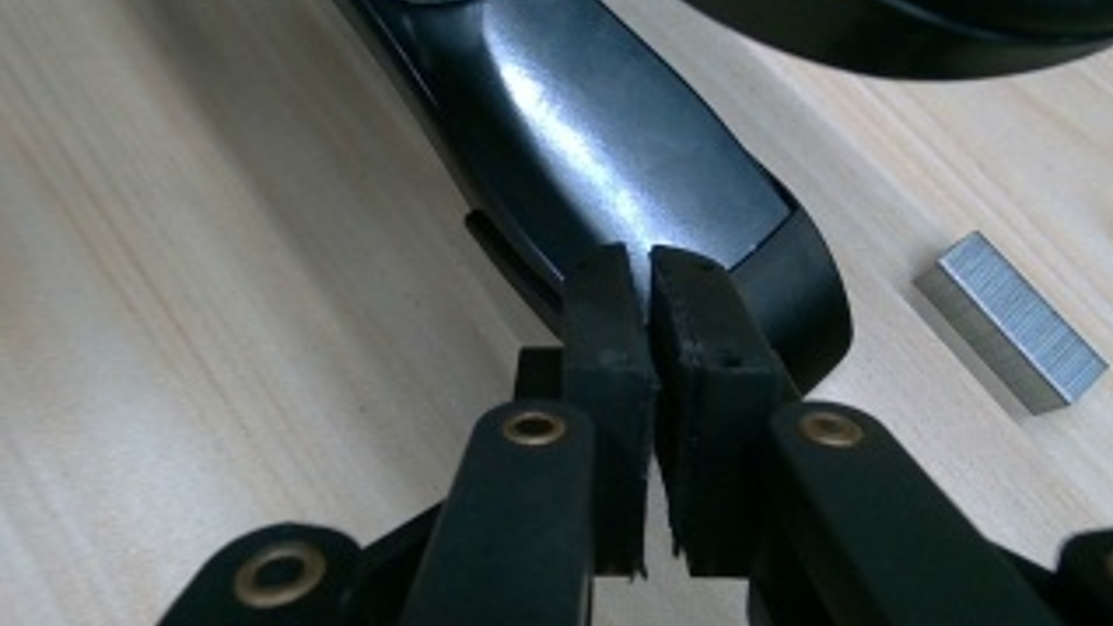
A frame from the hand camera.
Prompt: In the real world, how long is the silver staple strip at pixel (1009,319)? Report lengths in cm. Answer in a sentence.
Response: Lengthwise, the silver staple strip at pixel (1009,319) comes in at around 3.4 cm.

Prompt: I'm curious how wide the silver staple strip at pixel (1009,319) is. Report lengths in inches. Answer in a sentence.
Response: Measured across, the silver staple strip at pixel (1009,319) comes to 0.6 in.

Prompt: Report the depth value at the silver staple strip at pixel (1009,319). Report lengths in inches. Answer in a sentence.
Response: In this image, the depth of the silver staple strip at pixel (1009,319) is roughly 5.5 in.

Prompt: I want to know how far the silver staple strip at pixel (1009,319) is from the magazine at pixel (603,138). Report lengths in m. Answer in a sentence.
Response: From the silver staple strip at pixel (1009,319) to the magazine at pixel (603,138) it is 0.082 m.

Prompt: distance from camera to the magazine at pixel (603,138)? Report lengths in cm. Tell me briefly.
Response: The depth of the magazine at pixel (603,138) is 14.0 cm.

